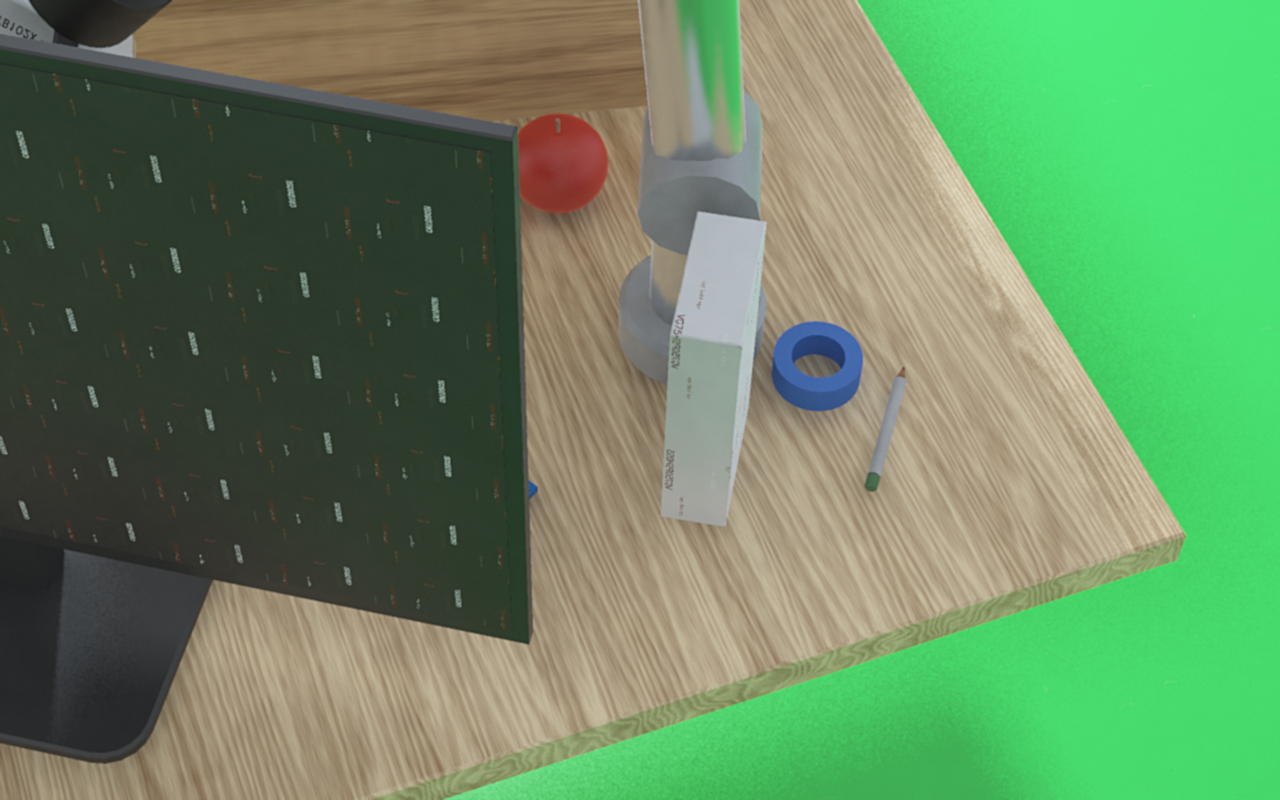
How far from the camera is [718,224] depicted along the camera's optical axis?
1230mm

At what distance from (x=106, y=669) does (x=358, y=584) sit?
6.60 inches

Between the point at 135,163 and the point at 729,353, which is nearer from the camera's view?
the point at 135,163

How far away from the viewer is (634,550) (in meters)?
1.305

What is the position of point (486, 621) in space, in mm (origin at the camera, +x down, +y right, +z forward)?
(112, -77, 1172)

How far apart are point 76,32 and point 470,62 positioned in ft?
1.116

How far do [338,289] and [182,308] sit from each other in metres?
0.082

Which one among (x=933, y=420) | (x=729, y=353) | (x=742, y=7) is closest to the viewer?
(x=729, y=353)

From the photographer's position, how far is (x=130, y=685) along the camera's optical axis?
4.054 feet

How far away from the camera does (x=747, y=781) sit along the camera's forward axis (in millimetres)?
2026

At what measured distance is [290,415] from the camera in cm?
106.4

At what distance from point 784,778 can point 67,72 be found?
125.9 centimetres

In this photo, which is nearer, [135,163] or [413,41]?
[135,163]

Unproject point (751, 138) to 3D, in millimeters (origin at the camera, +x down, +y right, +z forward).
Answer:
(-143, 61, 1269)

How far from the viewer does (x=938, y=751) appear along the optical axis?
2.047 meters

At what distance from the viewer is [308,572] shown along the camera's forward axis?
1172mm

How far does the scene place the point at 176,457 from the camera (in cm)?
111.4
